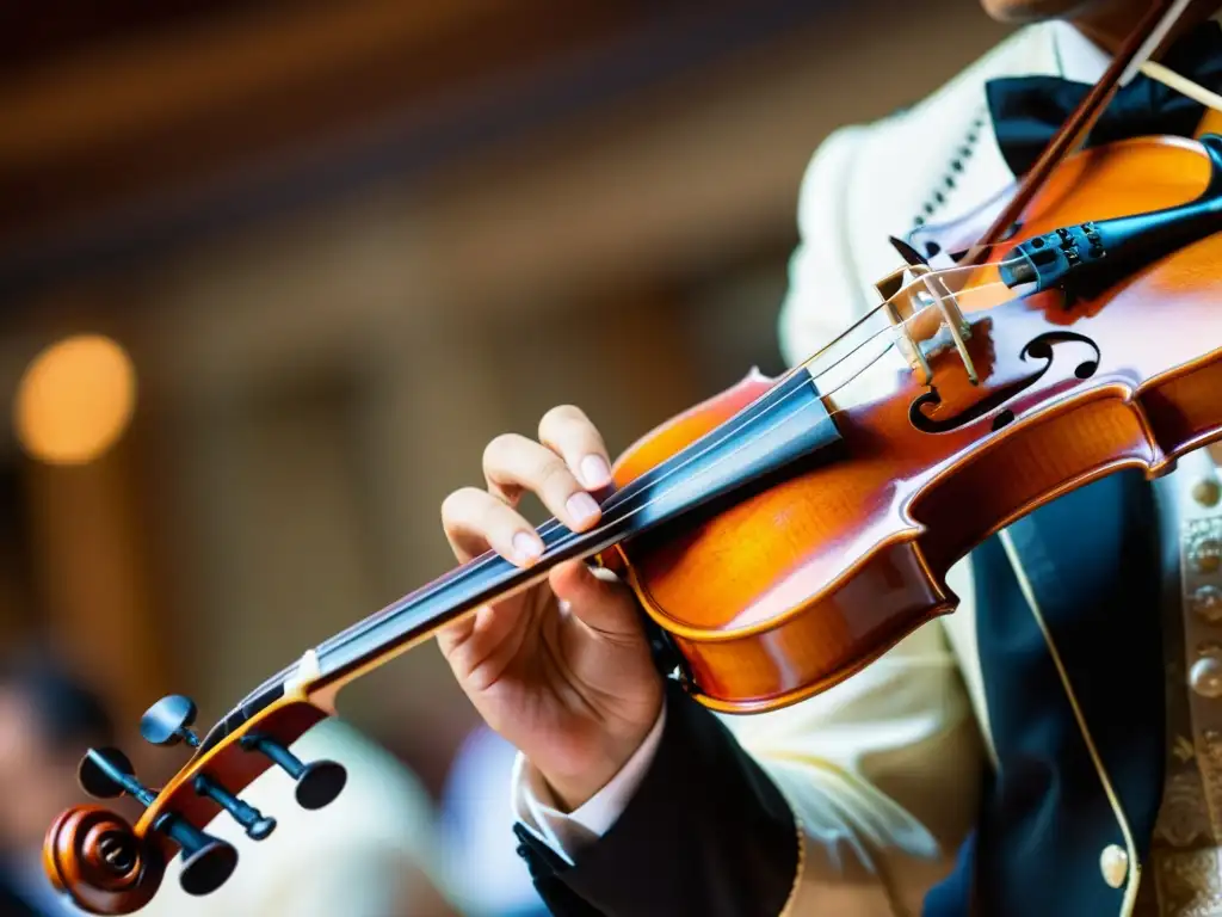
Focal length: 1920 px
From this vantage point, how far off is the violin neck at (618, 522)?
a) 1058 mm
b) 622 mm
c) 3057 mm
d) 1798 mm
b
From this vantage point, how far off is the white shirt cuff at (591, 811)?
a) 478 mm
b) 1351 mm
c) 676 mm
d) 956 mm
c
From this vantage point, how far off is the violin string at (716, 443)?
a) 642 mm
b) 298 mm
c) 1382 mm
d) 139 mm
a
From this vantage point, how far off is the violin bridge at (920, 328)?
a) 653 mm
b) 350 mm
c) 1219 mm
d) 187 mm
a
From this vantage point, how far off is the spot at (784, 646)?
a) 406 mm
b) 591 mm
b
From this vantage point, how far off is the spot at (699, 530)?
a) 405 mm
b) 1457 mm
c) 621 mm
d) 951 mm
c
